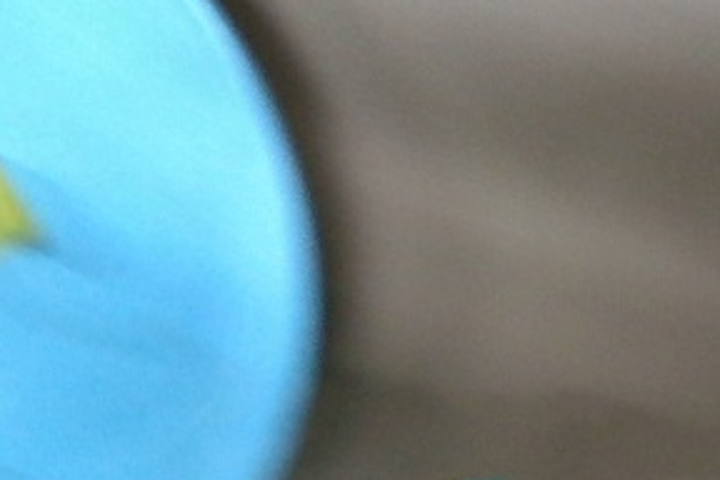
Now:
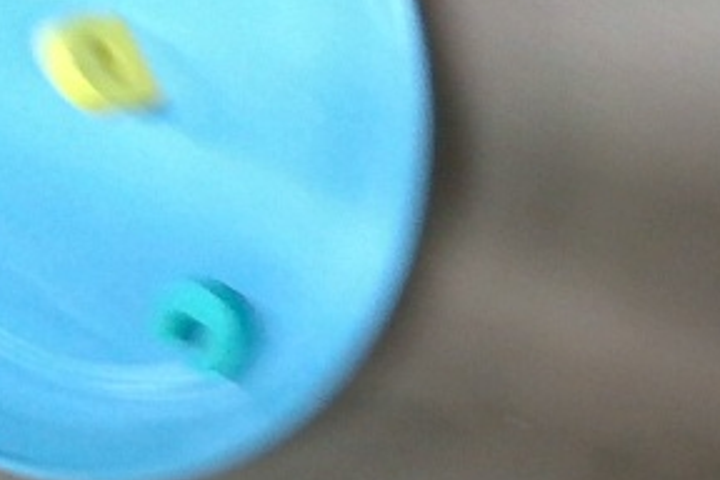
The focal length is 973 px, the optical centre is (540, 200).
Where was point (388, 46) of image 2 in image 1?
[253, 163]
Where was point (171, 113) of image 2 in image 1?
[44, 242]
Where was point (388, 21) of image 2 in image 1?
[249, 139]
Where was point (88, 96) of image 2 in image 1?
out of view
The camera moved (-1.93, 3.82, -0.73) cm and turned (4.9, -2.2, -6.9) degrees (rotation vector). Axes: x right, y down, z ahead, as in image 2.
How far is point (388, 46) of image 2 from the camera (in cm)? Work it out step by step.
Match in image 1: (253, 163)
Lens distortion: small
Corrected for the turn = (253, 163) rotated by (-4.9, 2.2, 6.9) degrees = (295, 214)
Shift in y = 214 − 46 = 168 px
Pixels from centre = 214 − 200 = 14 px
Depth = (focal length × move down − pixels from centre × move ahead) / shift = (973 × 3.82 − 14 × (-0.73)) / 168 = (3716.86 − (-10.22)) / 168 = 3727.08 / 168 = 22.2 cm
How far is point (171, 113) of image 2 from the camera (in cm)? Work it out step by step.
Match in image 1: (44, 242)
Lens distortion: small
Corrected for the turn = (44, 242) rotated by (-4.9, 2.2, 6.9) degrees = (82, 267)
Shift in y = 267 − 113 = 154 px
Pixels from centre = 267 − 200 = 67 px
Depth = (focal length × move down − pixels from centre × move ahead) / shift = (973 × 3.82 − 67 × (-0.73)) / 154 = (3716.86 − (-48.91)) / 154 = 3765.77 / 154 = 24.5 cm
